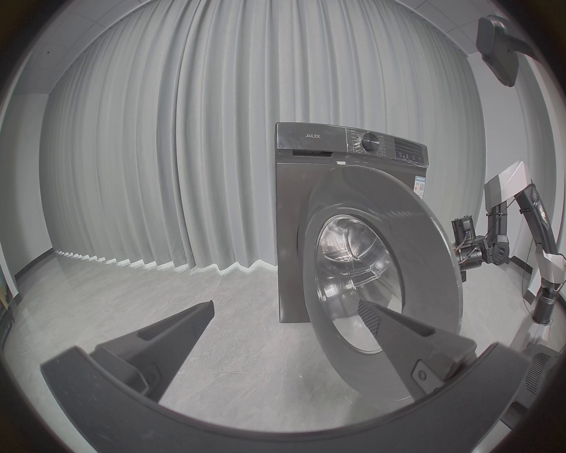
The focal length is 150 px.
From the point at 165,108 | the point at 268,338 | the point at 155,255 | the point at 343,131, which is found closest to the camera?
the point at 343,131

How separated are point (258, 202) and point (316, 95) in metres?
0.81

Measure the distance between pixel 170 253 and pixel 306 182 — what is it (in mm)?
1177

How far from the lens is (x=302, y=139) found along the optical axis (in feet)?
1.35

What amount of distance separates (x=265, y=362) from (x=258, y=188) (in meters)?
0.94

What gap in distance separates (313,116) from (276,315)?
47.34 inches

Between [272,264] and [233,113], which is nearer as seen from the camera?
[233,113]

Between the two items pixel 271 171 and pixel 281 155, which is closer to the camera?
pixel 281 155

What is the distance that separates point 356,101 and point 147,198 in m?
1.64

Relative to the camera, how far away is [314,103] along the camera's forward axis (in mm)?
810

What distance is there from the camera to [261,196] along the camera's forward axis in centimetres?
99.7

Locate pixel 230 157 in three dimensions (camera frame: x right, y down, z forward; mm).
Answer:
(-329, -432, 890)

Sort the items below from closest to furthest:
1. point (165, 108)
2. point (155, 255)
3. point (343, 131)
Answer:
point (343, 131) → point (165, 108) → point (155, 255)

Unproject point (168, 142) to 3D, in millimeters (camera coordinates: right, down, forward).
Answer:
(-747, -547, 785)

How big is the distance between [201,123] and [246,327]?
3.907 ft

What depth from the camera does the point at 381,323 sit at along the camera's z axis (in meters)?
0.07

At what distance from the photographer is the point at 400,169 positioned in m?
0.45

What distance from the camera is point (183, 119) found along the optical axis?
756 millimetres

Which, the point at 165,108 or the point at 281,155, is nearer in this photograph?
the point at 281,155

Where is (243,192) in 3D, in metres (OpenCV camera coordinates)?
(-0.255, -0.223, 0.983)

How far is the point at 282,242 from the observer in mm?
528

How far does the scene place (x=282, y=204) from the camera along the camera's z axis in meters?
0.48

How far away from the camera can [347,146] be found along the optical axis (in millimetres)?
418
